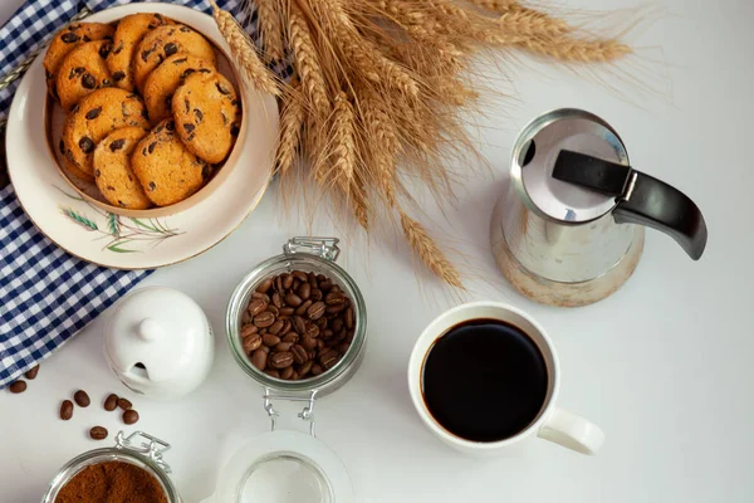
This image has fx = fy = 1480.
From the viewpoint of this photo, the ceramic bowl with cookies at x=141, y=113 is 40.4 inches away.
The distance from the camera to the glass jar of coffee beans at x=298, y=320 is 40.3 inches.
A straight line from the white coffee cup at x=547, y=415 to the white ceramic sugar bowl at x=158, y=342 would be 10.4 inches long.
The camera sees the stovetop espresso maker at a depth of 35.8 inches.
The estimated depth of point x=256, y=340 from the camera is 40.1 inches.
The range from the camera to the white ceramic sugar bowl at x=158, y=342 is 39.0 inches.
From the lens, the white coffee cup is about 37.2 inches away.
